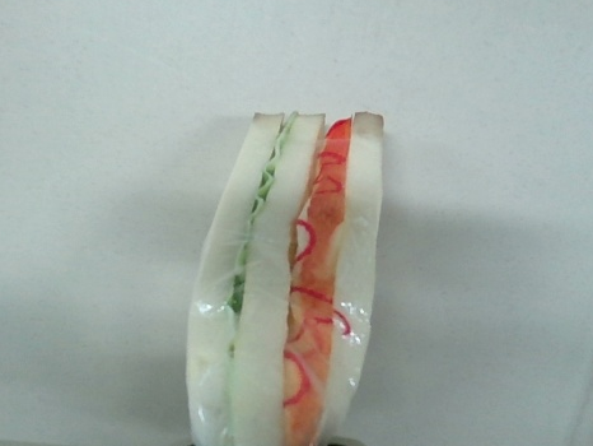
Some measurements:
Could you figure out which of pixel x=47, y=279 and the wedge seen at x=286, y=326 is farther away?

Pixel x=47, y=279.

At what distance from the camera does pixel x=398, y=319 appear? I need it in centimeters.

22.9 centimeters.

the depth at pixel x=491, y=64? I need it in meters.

0.206 meters.

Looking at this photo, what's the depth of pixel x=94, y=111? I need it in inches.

8.1 inches.

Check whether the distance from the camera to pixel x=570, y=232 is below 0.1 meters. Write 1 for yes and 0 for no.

0

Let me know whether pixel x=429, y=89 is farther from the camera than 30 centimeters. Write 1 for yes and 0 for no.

0

